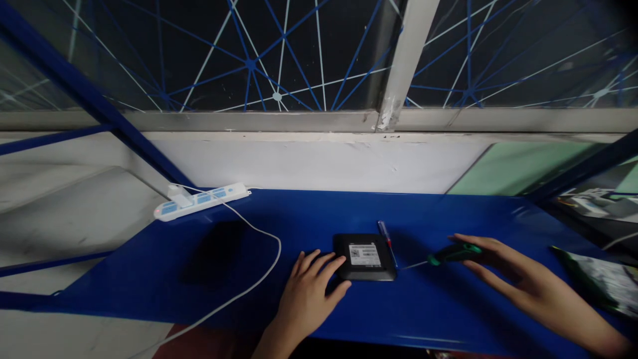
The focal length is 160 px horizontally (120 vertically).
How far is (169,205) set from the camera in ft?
1.521

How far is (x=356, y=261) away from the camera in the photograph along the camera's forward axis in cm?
31.4

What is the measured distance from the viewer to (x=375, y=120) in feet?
1.371

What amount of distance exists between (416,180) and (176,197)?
70.0cm

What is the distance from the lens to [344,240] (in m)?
0.354

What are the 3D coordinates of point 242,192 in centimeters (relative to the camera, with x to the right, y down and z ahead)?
(-27.4, 6.5, 51.3)

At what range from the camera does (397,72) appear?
0.331 metres

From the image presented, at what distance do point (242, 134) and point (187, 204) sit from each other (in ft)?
1.009

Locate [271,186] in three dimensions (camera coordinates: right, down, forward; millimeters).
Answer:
(-185, 39, 533)

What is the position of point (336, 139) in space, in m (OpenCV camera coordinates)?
(0.026, -0.129, 0.404)

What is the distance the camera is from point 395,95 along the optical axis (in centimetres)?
36.8

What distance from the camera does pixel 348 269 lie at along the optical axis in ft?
0.995

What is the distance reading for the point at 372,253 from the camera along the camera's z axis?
32.9 centimetres

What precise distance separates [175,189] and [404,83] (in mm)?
678

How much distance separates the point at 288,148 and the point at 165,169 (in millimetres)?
428

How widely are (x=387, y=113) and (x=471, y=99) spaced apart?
232 mm

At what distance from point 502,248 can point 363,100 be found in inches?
17.91

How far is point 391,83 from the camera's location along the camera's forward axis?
0.350 metres
